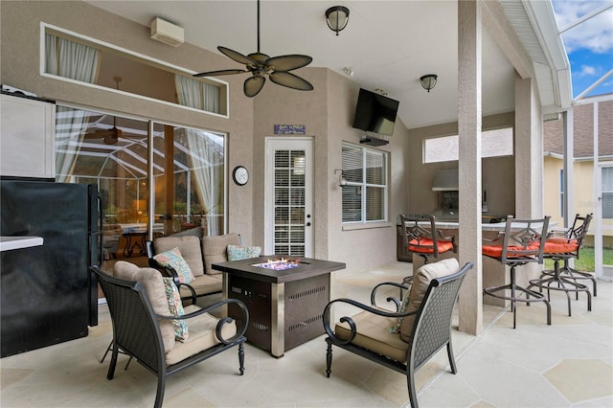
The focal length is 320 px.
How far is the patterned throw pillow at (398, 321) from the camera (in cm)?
219.9
